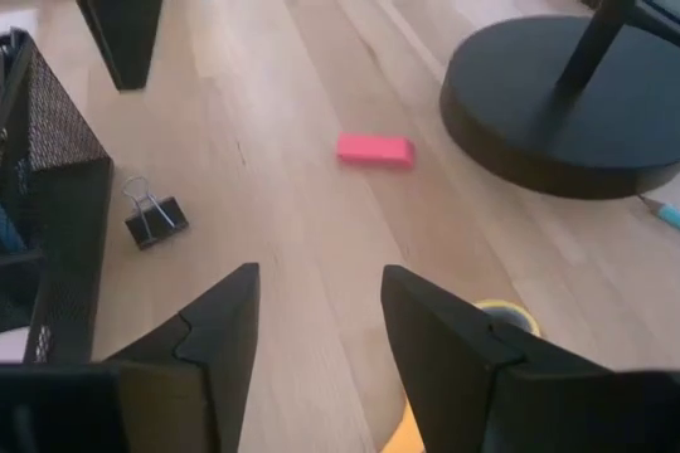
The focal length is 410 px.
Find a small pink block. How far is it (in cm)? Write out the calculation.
Pixel: (364, 150)
Edge pixels: (337, 147), (413, 153)
Span in the image = √((413 − 337)² + (153 − 147)²) = 76 px
True span ≈ 4.9 cm
Depth = focal length × true span ÷ span in the image = 410 × 4.9 ÷ 76 = 26.4 cm
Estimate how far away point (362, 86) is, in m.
0.315
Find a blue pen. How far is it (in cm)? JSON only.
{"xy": [664, 209], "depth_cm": 22.4}
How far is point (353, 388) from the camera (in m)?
0.185
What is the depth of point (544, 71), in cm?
26.8
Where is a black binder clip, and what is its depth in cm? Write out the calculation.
Pixel: (154, 222)
Edge pixels: (127, 219), (168, 197)
Span in the image = √((168 − 127)² + (219 − 197)²) = 47 px
True span ≈ 2.7 cm
Depth = focal length × true span ÷ span in the image = 410 × 2.7 ÷ 47 = 23.6 cm
